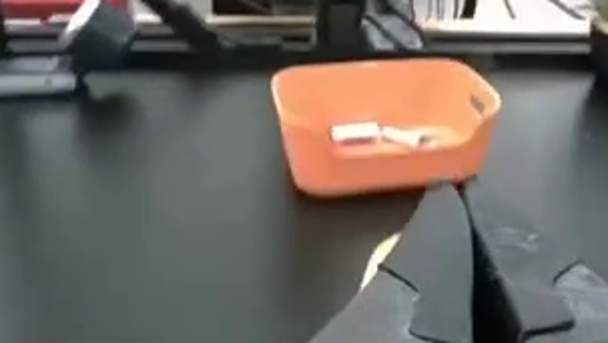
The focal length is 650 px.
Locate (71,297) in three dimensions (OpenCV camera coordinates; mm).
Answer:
(-125, 67, 379)

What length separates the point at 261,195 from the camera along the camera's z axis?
46.4cm

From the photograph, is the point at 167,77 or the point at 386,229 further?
the point at 167,77

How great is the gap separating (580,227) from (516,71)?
0.284 metres

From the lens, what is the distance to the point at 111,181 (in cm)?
48.4

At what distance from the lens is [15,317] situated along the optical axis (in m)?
0.368

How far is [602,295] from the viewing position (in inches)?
2.62

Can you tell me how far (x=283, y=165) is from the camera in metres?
0.500

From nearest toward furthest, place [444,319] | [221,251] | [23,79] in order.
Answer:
[444,319] → [221,251] → [23,79]

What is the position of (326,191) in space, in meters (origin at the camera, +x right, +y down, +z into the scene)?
(0.016, 0.013, 0.448)

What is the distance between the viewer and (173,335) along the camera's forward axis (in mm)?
352

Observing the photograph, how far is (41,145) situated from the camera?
1.736ft

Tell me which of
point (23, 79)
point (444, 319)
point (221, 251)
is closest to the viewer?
point (444, 319)

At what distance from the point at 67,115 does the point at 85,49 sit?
6.7 centimetres

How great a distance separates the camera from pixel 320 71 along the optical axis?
510 millimetres

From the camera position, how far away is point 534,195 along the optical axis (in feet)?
1.513

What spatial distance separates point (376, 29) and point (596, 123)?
0.840 ft

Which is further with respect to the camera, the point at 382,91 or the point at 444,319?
the point at 382,91

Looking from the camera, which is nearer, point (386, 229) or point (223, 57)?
point (386, 229)

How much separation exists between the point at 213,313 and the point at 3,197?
0.194 meters

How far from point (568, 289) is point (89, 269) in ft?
1.206

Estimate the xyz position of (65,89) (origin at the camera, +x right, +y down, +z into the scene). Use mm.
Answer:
(-212, -75, 610)

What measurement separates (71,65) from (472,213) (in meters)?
0.579
